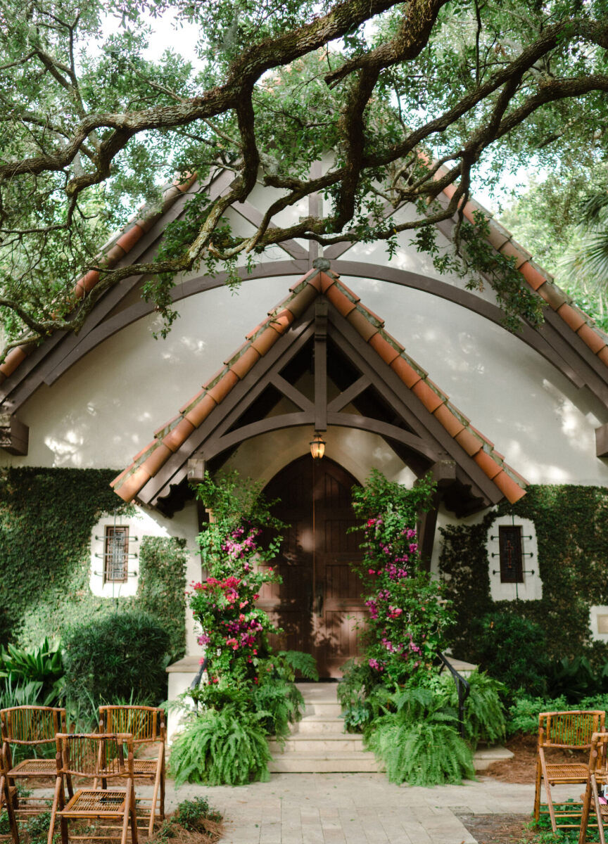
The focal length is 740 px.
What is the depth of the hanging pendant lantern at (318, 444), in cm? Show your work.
Edge pixels: (317, 432), (317, 459)
True size ≈ 33.1 cm
Size in pixels = 459 − 432 = 27 px
Distance from the camera = focal length × true size / size in pixels = 740 × 33.1 / 27 = 907.2 cm
